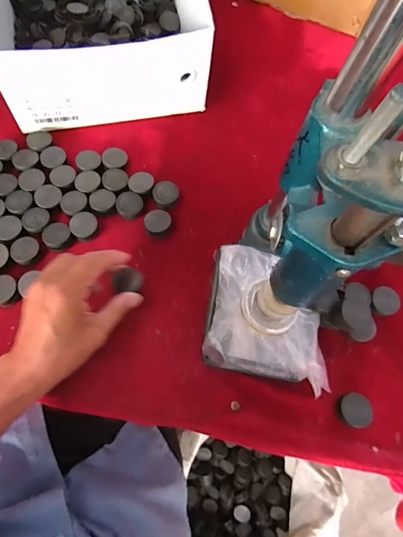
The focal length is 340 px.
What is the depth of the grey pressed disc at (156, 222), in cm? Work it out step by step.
Endpoints: (143, 222), (172, 222)
Real size ≈ 3.5 cm
Size in pixels = 172 − 143 = 29 px
Distance from the camera = focal length × real size / size in pixels = 340 × 3.5 / 29 = 41.0 cm
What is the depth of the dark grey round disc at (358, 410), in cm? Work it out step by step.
Endpoints: (355, 392), (355, 428)
Real size ≈ 3.7 cm
Size in pixels = 428 − 392 = 36 px
Distance from the camera = focal length × real size / size in pixels = 340 × 3.7 / 36 = 34.9 cm
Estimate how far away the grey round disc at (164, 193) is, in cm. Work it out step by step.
Endpoints: (166, 180), (166, 208)
Real size ≈ 3.6 cm
Size in pixels = 208 − 180 = 28 px
Distance from the camera = focal length × real size / size in pixels = 340 × 3.6 / 28 = 43.7 cm
